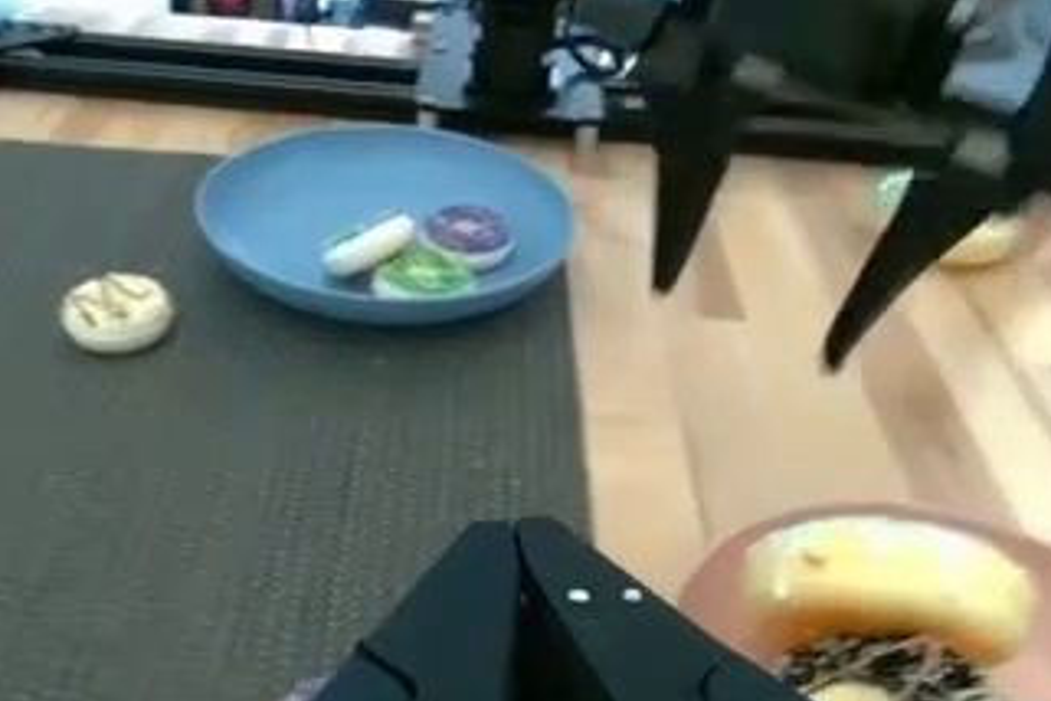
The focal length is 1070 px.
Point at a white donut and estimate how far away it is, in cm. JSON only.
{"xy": [112, 309], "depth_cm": 49.3}
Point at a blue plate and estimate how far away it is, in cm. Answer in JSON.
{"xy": [309, 181], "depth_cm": 63.3}
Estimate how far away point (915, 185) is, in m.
0.323
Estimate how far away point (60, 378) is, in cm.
47.6
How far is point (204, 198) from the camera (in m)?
0.568
